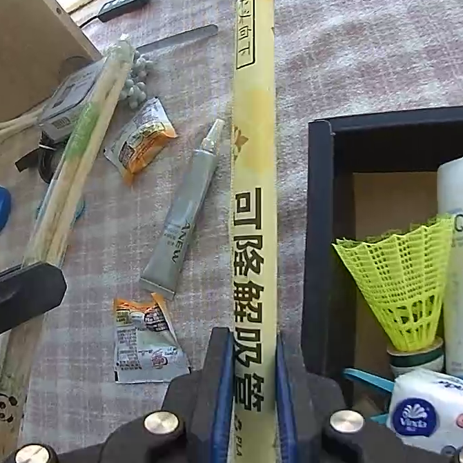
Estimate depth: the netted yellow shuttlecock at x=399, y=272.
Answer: 16.6 cm
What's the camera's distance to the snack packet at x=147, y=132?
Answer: 30.1 cm
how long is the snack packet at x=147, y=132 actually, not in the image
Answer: 5.5 cm
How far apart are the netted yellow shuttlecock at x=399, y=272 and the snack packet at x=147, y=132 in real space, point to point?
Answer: 21.3 cm
